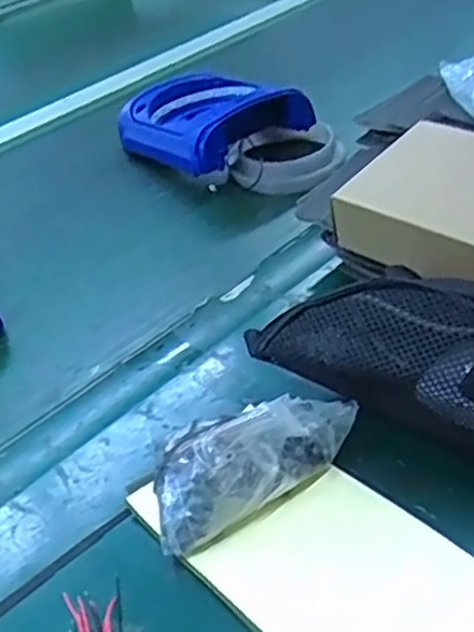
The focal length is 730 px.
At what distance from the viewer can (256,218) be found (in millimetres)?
765

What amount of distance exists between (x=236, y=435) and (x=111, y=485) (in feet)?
0.391

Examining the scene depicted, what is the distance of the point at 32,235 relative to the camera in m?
0.847

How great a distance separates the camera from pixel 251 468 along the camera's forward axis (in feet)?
1.507

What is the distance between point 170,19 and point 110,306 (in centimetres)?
88.0

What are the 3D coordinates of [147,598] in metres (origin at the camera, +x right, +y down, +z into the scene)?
(-0.056, 0.175, 0.437)

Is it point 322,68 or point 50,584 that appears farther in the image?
point 322,68

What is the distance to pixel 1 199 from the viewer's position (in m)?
0.889

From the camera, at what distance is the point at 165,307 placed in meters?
0.673

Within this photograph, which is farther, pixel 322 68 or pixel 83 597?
pixel 322 68

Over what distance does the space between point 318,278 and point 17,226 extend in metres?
0.379

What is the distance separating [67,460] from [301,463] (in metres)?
0.185

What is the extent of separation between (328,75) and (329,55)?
0.118 ft

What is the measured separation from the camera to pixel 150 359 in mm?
616

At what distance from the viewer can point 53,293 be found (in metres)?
0.748

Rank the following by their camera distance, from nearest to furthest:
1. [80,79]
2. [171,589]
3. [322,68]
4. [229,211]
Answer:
[171,589], [229,211], [322,68], [80,79]

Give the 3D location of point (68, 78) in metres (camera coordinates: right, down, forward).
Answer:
(-0.349, -0.490, 1.558)

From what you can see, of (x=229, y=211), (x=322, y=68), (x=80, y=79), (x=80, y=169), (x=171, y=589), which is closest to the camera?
(x=171, y=589)

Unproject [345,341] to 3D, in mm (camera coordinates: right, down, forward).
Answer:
(76, 19, 511)

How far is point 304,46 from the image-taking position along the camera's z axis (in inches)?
55.19

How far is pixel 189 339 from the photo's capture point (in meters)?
0.626

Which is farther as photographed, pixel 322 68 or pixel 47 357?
pixel 322 68

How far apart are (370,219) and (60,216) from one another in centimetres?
42.6
